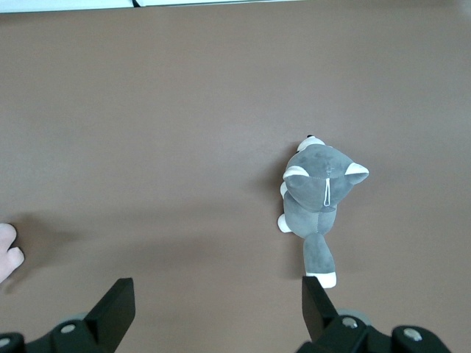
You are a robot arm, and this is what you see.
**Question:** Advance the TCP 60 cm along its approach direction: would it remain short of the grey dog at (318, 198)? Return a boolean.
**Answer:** false

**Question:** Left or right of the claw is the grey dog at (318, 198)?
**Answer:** right

